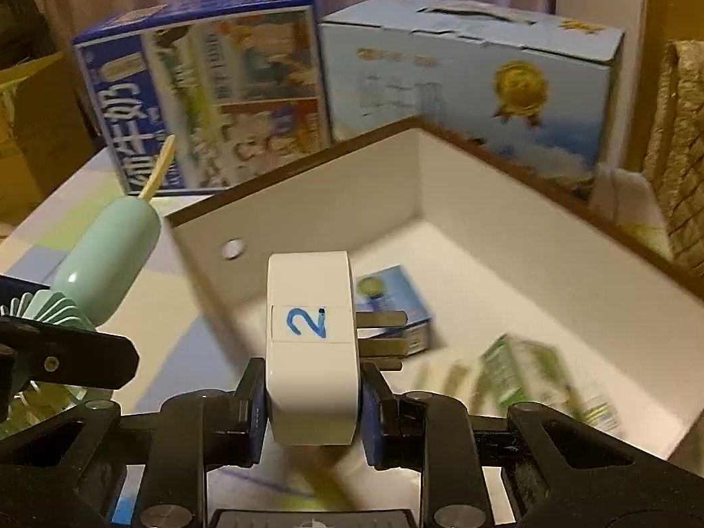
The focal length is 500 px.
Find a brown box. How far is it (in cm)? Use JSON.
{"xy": [549, 205], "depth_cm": 33.7}
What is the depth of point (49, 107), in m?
1.15
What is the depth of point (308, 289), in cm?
13.4
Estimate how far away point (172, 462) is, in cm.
7.0
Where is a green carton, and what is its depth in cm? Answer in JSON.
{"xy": [529, 373], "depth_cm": 29.5}
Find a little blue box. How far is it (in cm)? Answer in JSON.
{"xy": [398, 299], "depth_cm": 37.4}
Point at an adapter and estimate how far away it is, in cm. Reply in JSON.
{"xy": [312, 346], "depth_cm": 12.4}
